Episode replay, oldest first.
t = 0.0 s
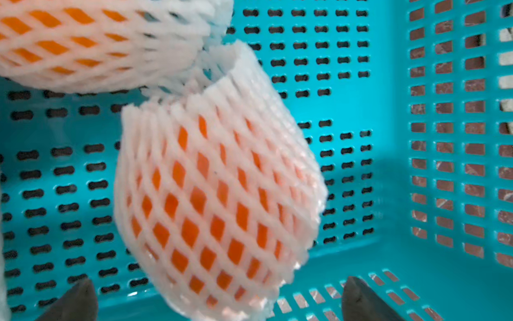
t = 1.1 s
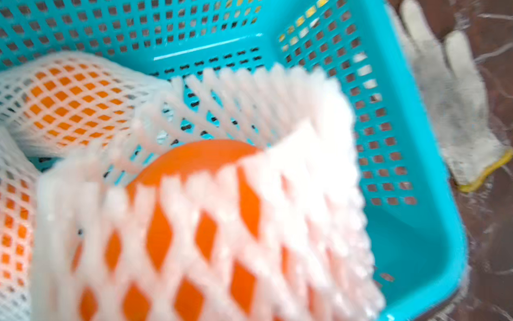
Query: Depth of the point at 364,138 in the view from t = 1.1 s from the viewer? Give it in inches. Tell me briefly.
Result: Maybe 9.3 inches.
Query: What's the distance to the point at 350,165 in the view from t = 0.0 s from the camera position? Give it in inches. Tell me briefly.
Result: Somewhere near 7.5 inches.
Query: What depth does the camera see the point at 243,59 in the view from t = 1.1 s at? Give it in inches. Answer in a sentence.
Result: I'd say 10.7 inches.
